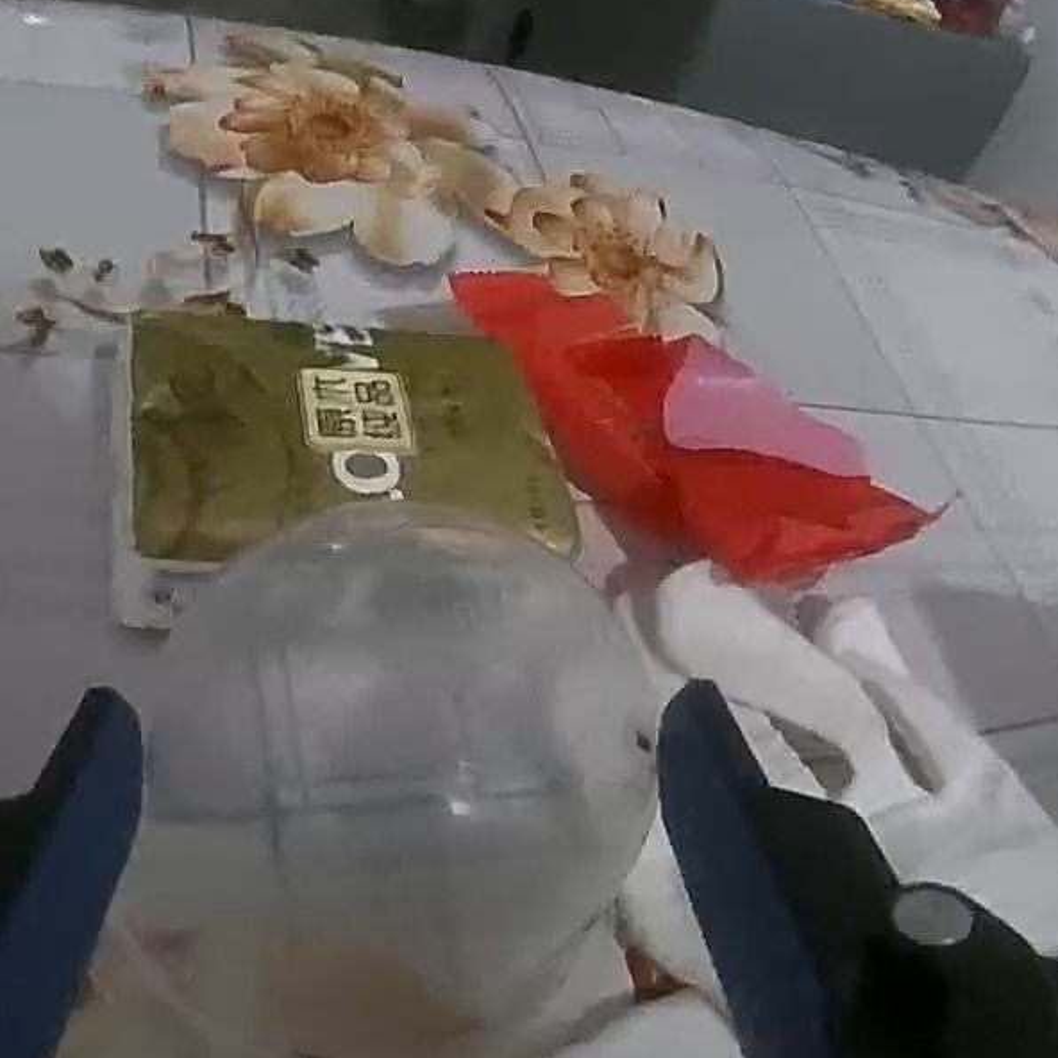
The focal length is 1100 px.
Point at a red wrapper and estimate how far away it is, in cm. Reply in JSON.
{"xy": [760, 515], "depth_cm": 20.6}
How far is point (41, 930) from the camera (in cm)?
8.0
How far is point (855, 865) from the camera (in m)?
0.082
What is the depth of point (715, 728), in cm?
10.7
